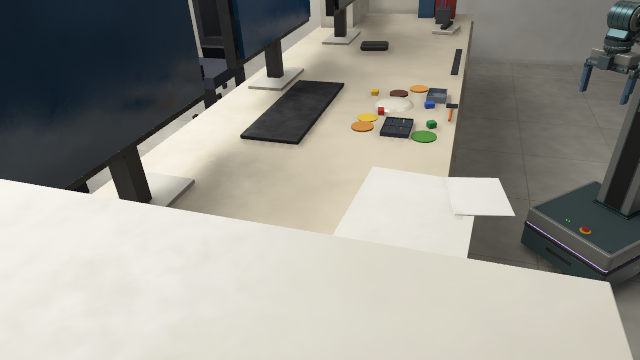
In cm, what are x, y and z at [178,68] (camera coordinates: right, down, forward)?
(-47.8, -37.7, 147.1)

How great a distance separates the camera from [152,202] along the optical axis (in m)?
1.455

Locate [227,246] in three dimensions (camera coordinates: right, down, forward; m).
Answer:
(-0.076, 0.054, 0.357)

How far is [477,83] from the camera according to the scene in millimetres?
4454

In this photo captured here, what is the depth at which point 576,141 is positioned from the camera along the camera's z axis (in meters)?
3.301

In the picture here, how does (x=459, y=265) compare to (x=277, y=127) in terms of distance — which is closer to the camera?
(x=459, y=265)

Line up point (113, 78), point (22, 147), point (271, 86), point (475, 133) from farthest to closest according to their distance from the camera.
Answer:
point (475, 133), point (271, 86), point (113, 78), point (22, 147)

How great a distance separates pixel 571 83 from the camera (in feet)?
14.201

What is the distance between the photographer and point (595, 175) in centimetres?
288.8

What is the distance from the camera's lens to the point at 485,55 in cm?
501.5

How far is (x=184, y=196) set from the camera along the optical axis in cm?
151.0

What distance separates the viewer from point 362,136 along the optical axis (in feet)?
6.039

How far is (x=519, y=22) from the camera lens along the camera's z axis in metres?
4.734

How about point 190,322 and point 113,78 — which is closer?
point 190,322

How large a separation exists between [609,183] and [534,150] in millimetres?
1144

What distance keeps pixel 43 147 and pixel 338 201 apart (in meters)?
0.837

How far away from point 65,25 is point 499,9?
4.727 meters

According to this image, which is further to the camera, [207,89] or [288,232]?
[207,89]

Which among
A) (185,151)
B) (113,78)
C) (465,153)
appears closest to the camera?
(113,78)

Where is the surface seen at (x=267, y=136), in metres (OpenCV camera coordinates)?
(-0.221, -0.183, 1.834)

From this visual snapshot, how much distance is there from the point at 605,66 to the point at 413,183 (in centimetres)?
64.0

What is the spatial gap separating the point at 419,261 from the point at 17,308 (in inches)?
11.54

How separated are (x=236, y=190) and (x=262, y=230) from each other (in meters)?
1.180
